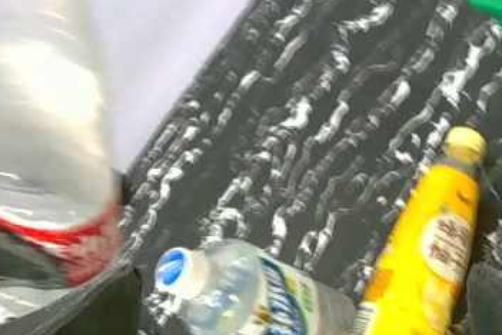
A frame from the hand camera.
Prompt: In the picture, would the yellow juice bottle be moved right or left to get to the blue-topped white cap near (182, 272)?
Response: left

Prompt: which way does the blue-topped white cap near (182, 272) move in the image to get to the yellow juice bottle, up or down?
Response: down

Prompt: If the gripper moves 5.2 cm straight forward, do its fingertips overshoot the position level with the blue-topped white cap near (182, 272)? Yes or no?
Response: no

